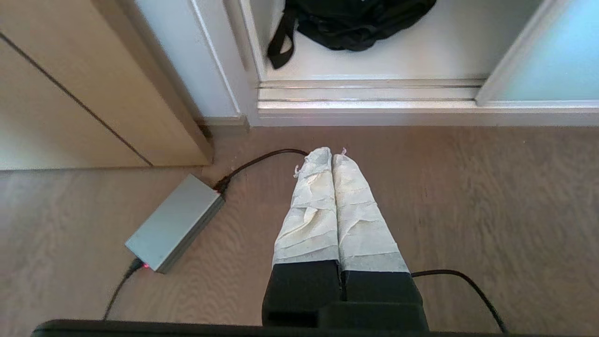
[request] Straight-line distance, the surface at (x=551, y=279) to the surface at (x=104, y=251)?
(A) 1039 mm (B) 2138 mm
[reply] A
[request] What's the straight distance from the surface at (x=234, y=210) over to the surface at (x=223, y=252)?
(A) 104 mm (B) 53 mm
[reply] A
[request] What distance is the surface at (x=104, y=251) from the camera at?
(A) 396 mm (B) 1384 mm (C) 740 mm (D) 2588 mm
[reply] C
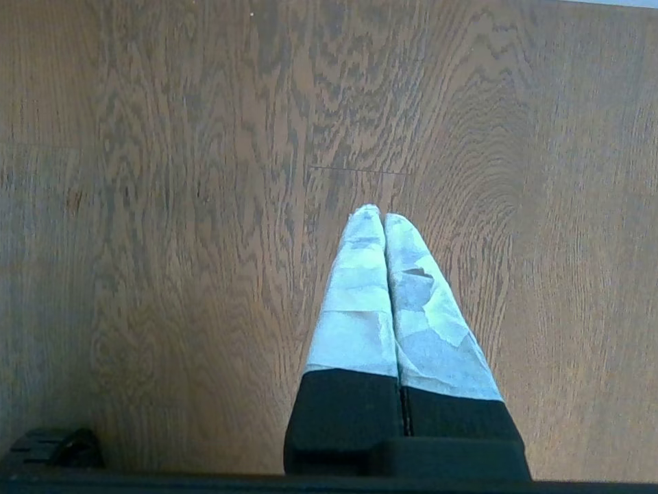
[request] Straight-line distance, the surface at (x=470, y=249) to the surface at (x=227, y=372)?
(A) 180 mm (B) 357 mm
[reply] B
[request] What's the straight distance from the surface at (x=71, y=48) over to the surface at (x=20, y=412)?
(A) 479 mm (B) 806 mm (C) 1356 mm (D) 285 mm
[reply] A
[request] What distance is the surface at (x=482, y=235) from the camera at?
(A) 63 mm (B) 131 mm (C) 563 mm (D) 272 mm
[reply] C
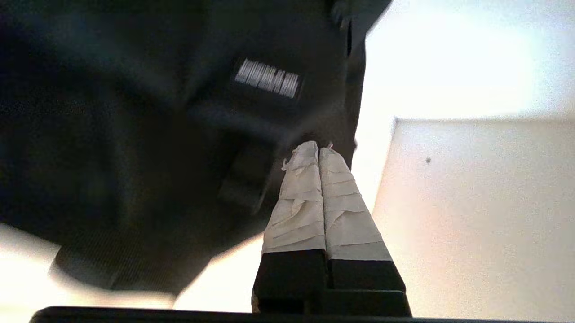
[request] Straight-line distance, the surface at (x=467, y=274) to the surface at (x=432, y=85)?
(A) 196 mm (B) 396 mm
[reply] B
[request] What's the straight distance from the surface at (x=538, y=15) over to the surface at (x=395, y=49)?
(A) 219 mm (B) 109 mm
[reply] A
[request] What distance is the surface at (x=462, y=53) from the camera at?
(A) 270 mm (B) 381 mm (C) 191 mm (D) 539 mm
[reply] D
